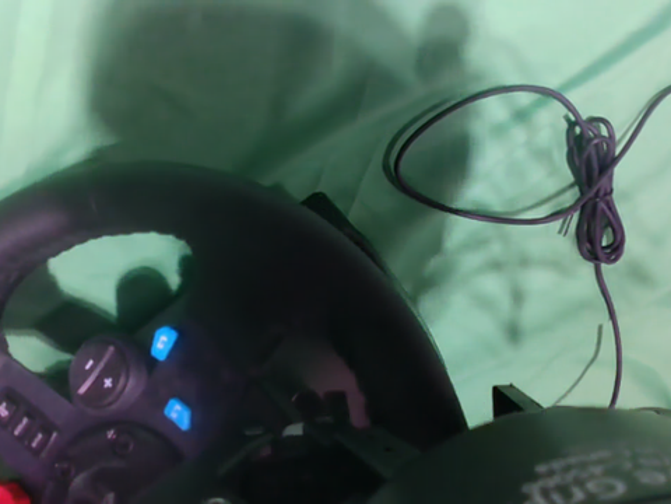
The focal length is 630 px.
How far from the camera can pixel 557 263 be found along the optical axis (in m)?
0.443

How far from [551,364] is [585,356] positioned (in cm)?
2.7

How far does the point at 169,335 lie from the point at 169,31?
0.158 meters

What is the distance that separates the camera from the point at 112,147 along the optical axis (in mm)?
336

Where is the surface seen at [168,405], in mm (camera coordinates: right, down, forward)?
(-67, 61, 251)

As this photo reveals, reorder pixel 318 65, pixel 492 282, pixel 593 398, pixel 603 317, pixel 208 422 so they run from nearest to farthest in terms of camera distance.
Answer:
pixel 208 422
pixel 318 65
pixel 492 282
pixel 603 317
pixel 593 398

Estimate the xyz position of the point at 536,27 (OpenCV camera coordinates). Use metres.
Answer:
(0.113, -0.127, 0.363)

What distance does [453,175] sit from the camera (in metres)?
0.394

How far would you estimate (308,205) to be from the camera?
0.370 m

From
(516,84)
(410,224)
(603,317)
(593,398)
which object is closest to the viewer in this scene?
(516,84)

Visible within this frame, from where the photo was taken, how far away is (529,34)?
1.195 ft

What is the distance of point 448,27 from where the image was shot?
1.151ft

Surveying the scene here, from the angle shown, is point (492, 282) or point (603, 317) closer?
point (492, 282)

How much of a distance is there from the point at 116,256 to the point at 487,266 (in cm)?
23.9

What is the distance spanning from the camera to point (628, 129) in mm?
408

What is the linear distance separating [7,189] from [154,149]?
3.13 inches

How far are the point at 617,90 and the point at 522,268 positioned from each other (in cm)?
12.6

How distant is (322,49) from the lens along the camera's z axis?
1.114 feet

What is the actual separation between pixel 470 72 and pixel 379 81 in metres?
0.054

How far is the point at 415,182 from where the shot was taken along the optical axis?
39.0 cm

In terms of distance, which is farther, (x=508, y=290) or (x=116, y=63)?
(x=508, y=290)

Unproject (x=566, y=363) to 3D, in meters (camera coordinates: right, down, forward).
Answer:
(0.175, 0.084, 0.487)
